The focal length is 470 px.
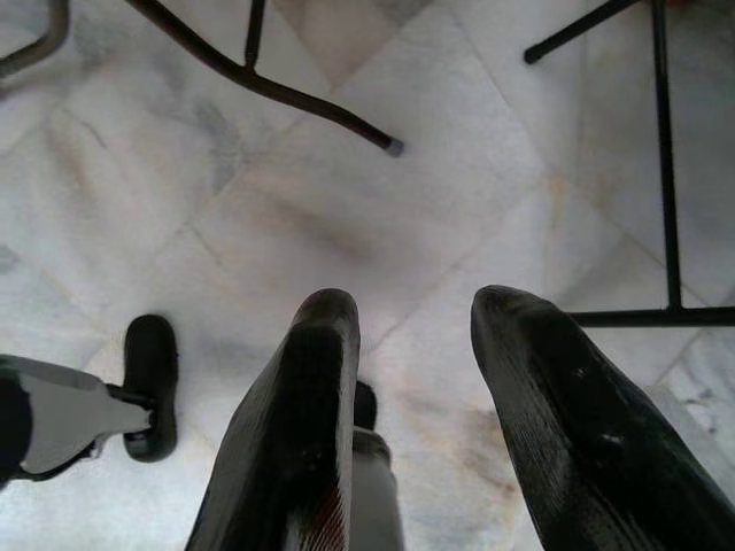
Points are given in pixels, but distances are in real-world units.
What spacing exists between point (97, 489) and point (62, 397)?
311mm

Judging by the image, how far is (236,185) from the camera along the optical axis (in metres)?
0.684

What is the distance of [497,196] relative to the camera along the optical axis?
68.7cm

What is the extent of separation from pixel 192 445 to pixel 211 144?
0.437m

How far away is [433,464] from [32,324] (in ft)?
1.980

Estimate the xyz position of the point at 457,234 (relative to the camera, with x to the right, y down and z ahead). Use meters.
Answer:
(0.132, -0.059, 0.678)

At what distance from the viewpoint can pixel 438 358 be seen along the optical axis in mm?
658

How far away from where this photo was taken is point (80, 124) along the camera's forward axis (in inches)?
27.41

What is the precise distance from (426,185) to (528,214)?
0.517ft

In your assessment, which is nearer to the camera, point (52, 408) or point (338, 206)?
point (52, 408)

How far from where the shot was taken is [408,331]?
662mm

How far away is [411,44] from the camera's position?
2.352 feet

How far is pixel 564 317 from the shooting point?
81 mm

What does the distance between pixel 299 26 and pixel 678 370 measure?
0.773 meters

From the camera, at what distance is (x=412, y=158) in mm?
691

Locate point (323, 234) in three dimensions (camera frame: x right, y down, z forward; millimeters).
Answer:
(-65, -59, 676)

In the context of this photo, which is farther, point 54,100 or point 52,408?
point 54,100

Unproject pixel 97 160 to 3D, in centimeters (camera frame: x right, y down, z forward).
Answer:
(-40.6, -17.3, 69.0)

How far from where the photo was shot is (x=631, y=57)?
0.736 m

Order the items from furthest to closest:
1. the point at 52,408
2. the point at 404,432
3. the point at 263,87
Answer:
the point at 404,432, the point at 263,87, the point at 52,408

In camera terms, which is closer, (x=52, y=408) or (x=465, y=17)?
(x=52, y=408)

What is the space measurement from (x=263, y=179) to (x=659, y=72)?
1.740ft

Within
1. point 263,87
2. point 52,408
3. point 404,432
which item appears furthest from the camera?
point 404,432
